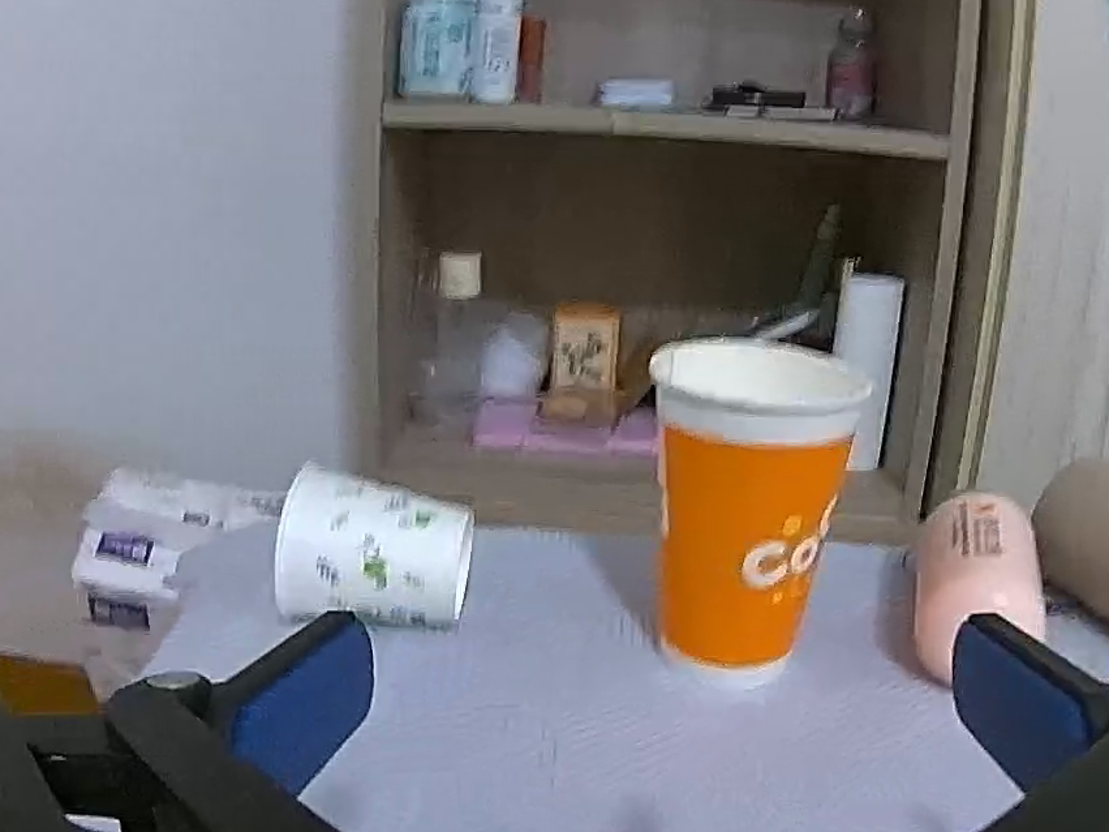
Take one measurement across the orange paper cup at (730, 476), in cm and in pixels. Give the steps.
Physical size ~ 14.9 cm
Edges: (674, 660), (771, 343)
Apparent size = sqrt((771 - 674)**2 + (660 - 343)**2) = 332 px
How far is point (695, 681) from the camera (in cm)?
42.3
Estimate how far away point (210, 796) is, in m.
0.072
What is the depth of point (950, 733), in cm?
39.3
